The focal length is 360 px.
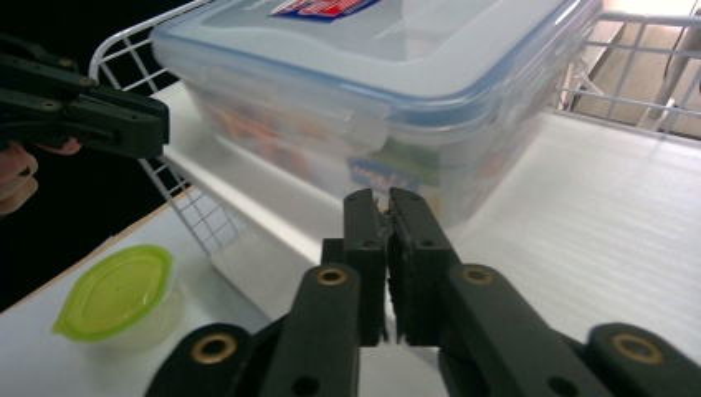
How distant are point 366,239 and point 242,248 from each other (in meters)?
0.36

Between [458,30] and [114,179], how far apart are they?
130.5 cm

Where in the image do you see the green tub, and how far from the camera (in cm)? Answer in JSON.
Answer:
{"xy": [124, 293], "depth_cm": 34.8}

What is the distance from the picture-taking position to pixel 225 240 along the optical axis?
44.5cm

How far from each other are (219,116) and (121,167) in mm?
1167

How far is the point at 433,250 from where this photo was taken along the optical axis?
7.5 centimetres

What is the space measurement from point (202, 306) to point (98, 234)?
1.05 meters

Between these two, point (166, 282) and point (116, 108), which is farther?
point (166, 282)

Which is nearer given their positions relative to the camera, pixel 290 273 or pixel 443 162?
pixel 443 162

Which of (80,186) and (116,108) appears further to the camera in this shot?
(80,186)

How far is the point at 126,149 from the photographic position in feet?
0.64

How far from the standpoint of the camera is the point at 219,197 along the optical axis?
193 millimetres

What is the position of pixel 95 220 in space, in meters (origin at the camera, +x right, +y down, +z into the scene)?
(-0.829, 0.074, 1.160)

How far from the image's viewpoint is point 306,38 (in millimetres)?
143

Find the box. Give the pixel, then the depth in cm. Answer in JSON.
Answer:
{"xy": [372, 85], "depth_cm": 10.9}

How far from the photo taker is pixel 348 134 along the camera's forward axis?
11.8 cm

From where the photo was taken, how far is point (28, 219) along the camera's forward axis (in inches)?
40.19

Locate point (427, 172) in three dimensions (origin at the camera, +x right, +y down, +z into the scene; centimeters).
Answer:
(2.5, -0.8, 11.6)

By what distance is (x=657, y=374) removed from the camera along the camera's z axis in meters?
0.05
